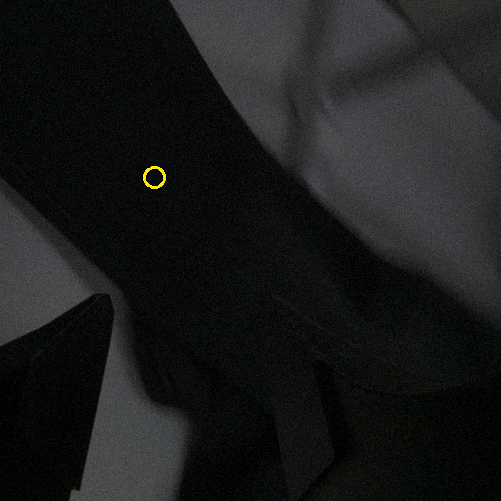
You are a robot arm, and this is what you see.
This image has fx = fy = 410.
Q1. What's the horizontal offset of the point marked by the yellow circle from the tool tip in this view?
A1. 23 mm left.

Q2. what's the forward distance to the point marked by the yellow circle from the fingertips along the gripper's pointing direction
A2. 127 mm.

